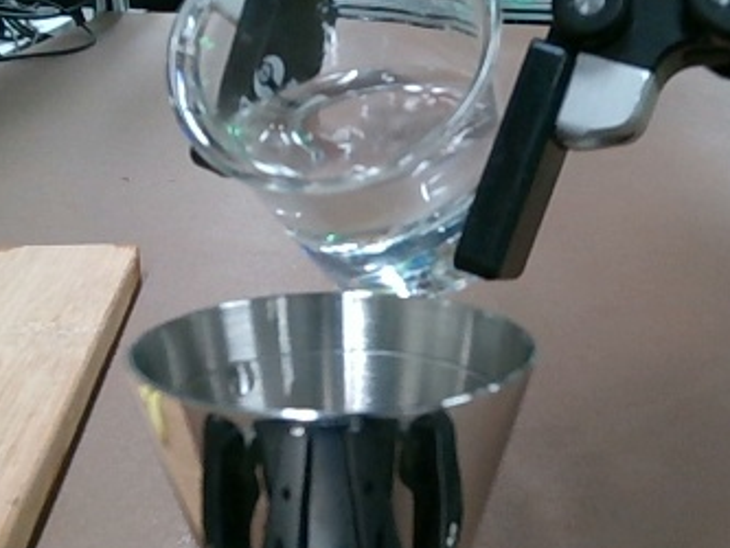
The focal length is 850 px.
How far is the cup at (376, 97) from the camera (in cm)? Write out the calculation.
Physical size ≈ 6.4 cm
Edges: (174, 97), (494, 97)
Size in the image = 494 - 174 = 320 px
Distance = focal length × physical size / size in the image = 850 × 6.4 / 320 = 17.0 cm
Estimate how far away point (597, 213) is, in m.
0.545
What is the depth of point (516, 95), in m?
0.172
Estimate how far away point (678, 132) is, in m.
0.757
